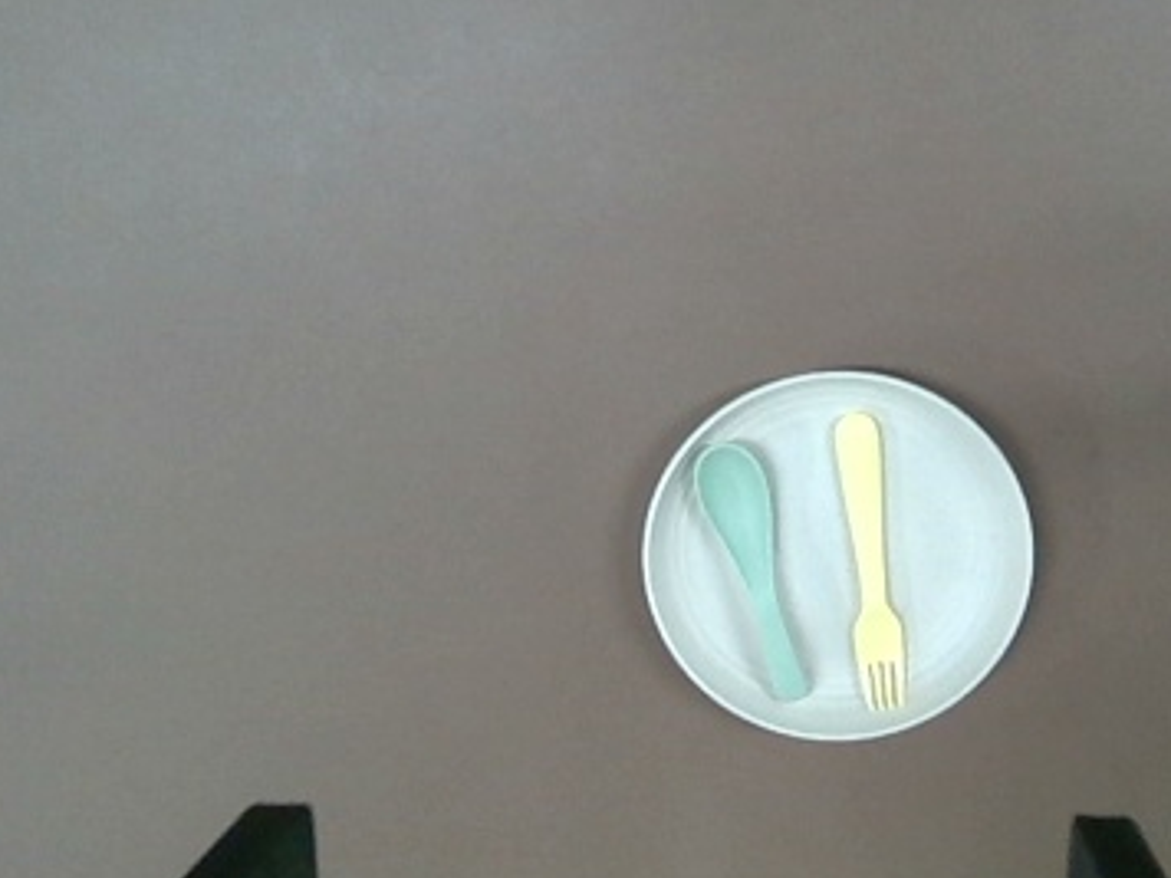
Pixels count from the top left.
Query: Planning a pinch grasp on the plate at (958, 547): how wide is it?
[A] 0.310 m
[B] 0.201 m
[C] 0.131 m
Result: [B]
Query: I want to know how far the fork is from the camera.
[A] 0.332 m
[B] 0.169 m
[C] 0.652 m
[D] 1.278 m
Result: [C]
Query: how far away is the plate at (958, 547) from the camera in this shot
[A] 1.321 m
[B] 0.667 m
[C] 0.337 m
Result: [B]
